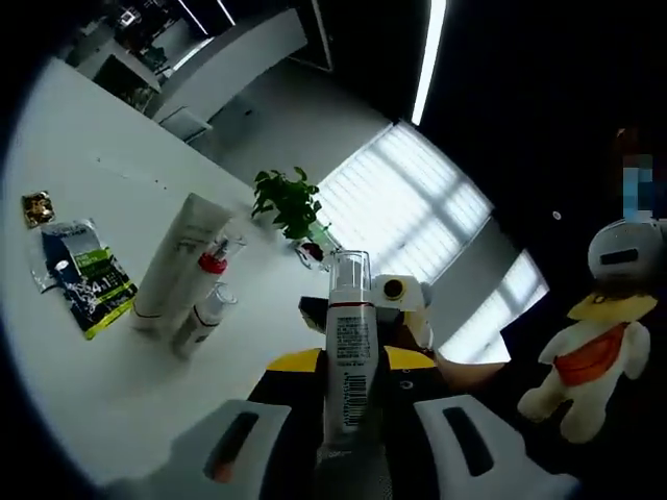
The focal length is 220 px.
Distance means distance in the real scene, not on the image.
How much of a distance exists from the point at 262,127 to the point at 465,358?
422.4cm

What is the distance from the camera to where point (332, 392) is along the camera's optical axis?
91mm

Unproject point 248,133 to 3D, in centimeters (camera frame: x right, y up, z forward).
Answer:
(-131.8, 169.7, 271.4)

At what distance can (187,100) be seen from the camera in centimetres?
172.2

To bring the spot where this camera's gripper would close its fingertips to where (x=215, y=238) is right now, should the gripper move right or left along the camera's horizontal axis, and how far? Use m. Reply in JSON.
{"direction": "left", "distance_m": 0.122}

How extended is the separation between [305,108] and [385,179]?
61.98 inches

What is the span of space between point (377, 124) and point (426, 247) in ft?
5.748

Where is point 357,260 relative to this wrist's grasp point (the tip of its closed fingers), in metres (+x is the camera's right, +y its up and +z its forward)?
(0.015, 0.043, 0.017)

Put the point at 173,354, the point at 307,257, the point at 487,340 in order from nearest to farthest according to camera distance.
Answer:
1. the point at 173,354
2. the point at 307,257
3. the point at 487,340

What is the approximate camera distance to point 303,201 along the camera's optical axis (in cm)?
104.3

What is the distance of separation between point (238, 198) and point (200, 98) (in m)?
2.159

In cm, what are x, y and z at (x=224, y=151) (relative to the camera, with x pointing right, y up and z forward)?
(-169.3, 146.0, 272.7)

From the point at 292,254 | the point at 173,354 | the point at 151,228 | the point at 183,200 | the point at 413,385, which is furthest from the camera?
the point at 292,254

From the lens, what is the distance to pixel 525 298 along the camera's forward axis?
87.13 inches

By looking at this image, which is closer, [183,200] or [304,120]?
[183,200]

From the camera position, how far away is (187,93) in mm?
1631

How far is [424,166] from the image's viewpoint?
251.5cm

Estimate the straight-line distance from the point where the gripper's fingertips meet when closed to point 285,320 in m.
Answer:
0.450

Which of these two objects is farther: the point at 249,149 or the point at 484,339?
the point at 249,149

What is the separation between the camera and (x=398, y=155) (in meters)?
2.565

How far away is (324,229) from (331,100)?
2.146 meters

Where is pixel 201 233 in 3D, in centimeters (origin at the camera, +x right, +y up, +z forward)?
(-12.5, 1.5, 17.4)

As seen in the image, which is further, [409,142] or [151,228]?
[409,142]

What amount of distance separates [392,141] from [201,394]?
301.6 centimetres

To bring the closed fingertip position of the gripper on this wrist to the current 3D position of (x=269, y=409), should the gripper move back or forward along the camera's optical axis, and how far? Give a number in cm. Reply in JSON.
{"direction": "back", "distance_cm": 6.7}

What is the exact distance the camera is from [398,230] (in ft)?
8.220

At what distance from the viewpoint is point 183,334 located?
0.639ft
